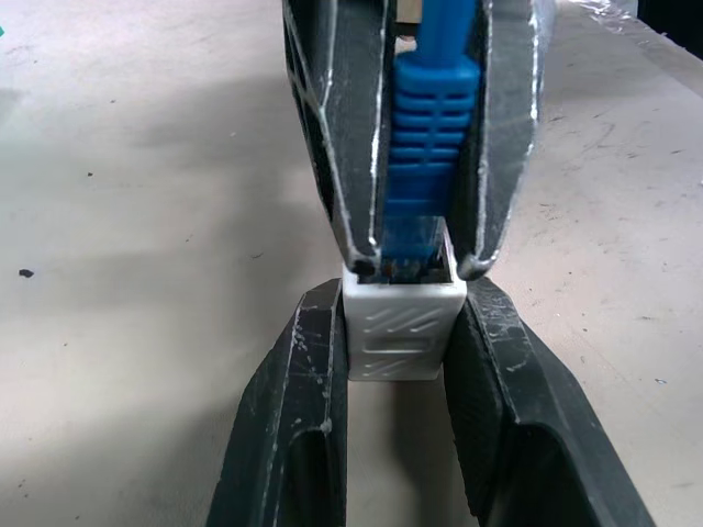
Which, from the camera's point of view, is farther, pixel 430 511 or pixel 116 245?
pixel 116 245

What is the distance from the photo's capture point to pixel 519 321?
0.242 feet

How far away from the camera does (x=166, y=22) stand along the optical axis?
0.667 ft

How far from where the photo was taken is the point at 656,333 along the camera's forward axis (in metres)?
0.094

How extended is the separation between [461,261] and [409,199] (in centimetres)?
1.3

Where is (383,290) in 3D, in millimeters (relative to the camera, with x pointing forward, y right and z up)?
(76, 6, -4)

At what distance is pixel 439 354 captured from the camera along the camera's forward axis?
0.278 feet

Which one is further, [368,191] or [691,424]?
[691,424]

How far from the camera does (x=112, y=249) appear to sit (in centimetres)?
11.3

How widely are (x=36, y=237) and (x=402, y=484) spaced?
0.369 ft

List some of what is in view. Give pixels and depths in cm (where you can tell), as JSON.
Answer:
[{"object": "white coupler", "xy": [400, 328], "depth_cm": 8.1}, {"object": "blue cable", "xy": [434, 122]}]

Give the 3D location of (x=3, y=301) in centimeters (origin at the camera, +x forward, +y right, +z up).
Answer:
(10.2, -8.3, -0.9)

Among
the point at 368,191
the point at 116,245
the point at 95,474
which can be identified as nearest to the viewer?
the point at 368,191

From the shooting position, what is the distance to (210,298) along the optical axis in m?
0.101

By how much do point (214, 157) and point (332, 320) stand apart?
8.3 centimetres

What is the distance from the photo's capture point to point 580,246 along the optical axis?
11.0cm

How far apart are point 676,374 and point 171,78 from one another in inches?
7.37

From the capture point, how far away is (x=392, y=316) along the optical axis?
7.9 cm
